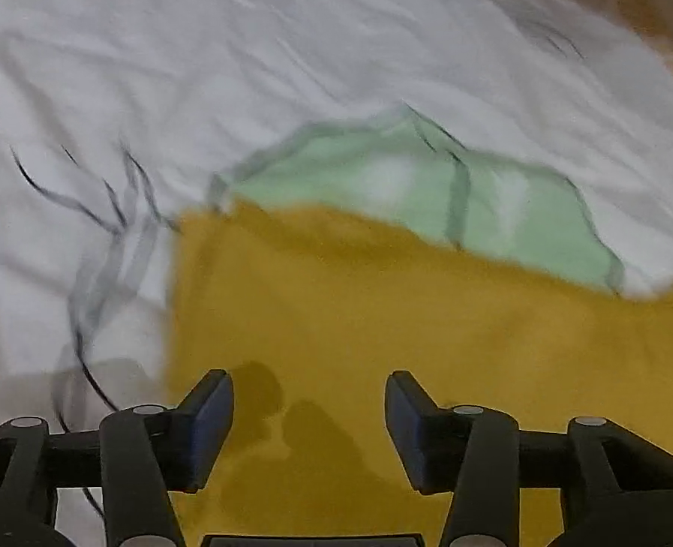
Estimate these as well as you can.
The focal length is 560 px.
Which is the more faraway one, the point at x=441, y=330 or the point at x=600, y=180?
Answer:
point at x=600, y=180
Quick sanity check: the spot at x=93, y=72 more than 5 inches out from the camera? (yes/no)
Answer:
yes
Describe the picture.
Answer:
A black two-fingered gripper is held over a mustard-yellow cloth that partly covers a pale green item with dark edges, on a wrinkled white sheet with thin dark cords at the left.
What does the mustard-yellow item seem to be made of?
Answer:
Fabric
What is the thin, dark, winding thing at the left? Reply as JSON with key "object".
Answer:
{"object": "cord or cable"}
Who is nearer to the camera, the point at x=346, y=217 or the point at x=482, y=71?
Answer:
point at x=346, y=217
